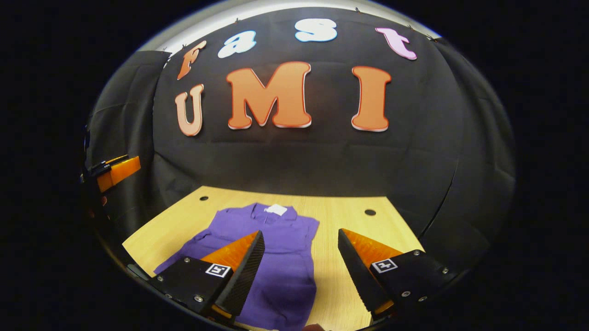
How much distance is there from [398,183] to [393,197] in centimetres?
10.1

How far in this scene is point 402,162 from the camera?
1.750ft

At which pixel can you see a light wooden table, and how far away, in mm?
(349, 216), 535 mm

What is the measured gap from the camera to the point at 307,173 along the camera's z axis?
64.3cm

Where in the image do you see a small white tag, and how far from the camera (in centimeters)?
[275, 209], 59.1 centimeters

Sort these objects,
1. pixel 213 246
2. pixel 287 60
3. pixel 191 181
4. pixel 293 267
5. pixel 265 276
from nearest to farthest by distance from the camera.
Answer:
pixel 265 276, pixel 293 267, pixel 213 246, pixel 287 60, pixel 191 181

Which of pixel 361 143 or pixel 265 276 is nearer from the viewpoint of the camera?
pixel 265 276

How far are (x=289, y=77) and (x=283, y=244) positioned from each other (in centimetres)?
64.0

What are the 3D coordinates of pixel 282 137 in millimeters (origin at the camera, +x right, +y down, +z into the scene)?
(-50, -145, 566)

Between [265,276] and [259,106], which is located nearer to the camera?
[265,276]

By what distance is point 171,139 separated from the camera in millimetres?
645

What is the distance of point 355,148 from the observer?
1.793 ft

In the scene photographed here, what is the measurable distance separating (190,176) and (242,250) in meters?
0.90

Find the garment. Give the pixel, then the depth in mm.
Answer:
[271, 257], 326 mm

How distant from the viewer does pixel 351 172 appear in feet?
1.99

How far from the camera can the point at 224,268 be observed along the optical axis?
0.07m

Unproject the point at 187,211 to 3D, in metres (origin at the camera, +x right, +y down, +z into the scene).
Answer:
(-0.508, 0.222, 0.529)

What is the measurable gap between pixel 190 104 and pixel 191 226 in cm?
66.2

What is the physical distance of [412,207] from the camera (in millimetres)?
600

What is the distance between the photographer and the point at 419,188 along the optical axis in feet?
1.82
